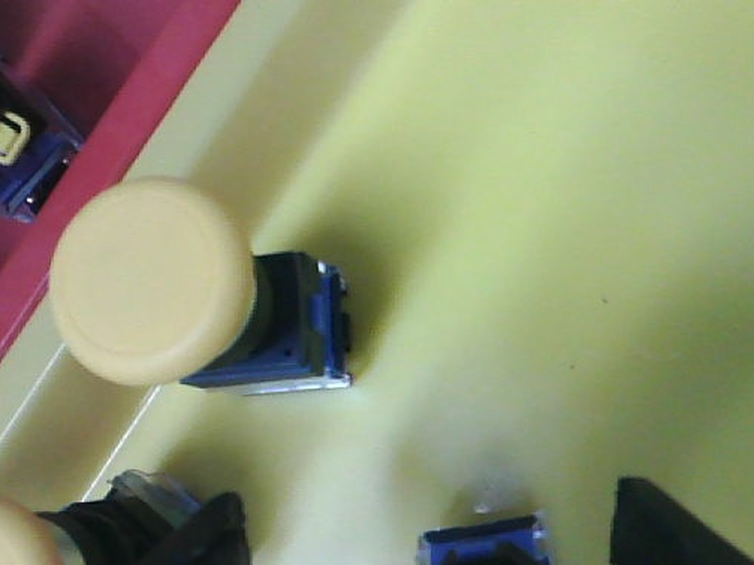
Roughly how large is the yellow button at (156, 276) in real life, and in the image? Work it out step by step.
Physical span ≈ 3.7 cm
Opposite edges: (61, 336), (236, 228)
Span in the image = sqrt((236 - 61)^2 + (336 - 228)^2) = 206 px
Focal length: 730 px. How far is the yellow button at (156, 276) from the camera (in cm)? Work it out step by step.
Depth = focal length * physical span / span in the image = 730 * 3.7 / 206 = 13.1 cm
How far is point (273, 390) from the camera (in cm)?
19.4
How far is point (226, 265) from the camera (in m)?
0.131
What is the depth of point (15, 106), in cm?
19.1
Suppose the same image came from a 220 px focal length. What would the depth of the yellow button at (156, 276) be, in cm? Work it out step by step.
Depth = focal length * physical span / span in the image = 220 * 3.7 / 206 = 4.0 cm
